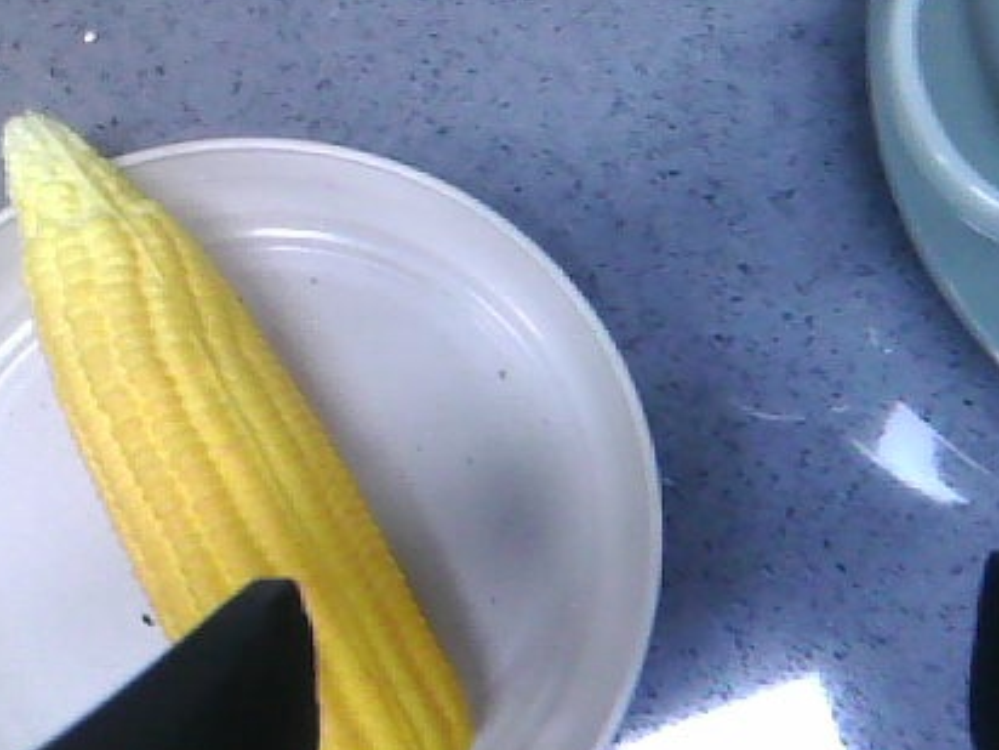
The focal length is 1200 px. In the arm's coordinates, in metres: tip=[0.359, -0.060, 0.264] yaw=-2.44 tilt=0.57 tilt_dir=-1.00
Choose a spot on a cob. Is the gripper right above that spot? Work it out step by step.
Cob: at (224, 479)
Where the gripper would land: (568, 596)
Error right in the image ≈ -0.076 m
Error up in the image ≈ 0.026 m
Image right, in the arm's axes = (cos(yaw), sin(yaw)) = (cos(-2.44), sin(-2.44)) = (-0.764, -0.645)
Image up, in the arm's axes = (-sin(yaw), cos(yaw)) = (0.645, -0.764)
Move = error right × image right + error up × image up = -0.076 × (-0.764, -0.645) + 0.026 × (0.645, -0.764) = (0.075, 0.029) m
Goal = tip + move = (0.359, -0.060) + (0.075, 0.029) = (0.434, -0.031) m
Distance to move = √(0.075² + 0.029²) = 0.080 m
Lined up (within 0.02 m)? 0.080 ≥ 0.02, so no
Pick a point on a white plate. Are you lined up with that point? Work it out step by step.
White plate: at (466, 379)
Where the gripper would land: (568, 596)
Error right in the image ≈ -0.027 m
Error up in the image ≈ 0.056 m
Image right, in the arm's axes = (cos(yaw), sin(yaw)) = (cos(-2.44), sin(-2.44)) = (-0.764, -0.645)
Image up, in the arm's axes = (-sin(yaw), cos(yaw)) = (0.645, -0.764)
Move = error right × image right + error up × image up = -0.027 × (-0.764, -0.645) + 0.056 × (0.645, -0.764) = (0.057, -0.025) m
Goal = tip + move = (0.359, -0.060) + (0.057, -0.025) = (0.416, -0.085) m
Distance to move = √(0.057² + (-0.025)²) = 0.062 m
Lined up (within 0.02 m)? 0.062 ≥ 0.02, so no
